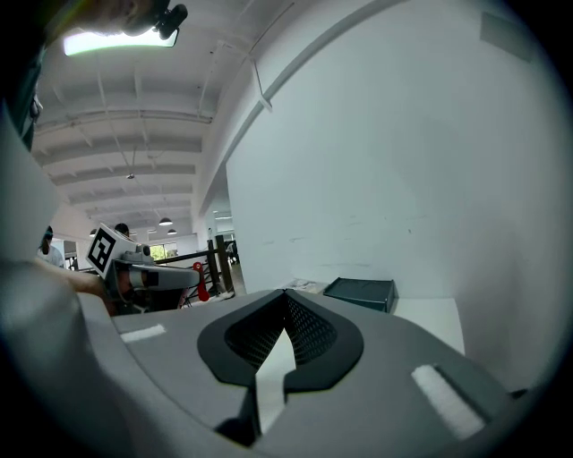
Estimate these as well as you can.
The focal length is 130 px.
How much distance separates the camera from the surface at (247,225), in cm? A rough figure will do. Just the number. 123
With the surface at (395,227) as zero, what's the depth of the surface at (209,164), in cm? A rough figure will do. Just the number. 171
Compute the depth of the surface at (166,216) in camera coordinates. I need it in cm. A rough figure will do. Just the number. 416
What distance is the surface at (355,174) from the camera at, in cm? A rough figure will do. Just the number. 49
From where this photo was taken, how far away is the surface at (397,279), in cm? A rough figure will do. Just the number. 40
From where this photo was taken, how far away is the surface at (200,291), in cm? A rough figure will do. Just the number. 18
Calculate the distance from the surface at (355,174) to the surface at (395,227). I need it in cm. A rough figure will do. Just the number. 25
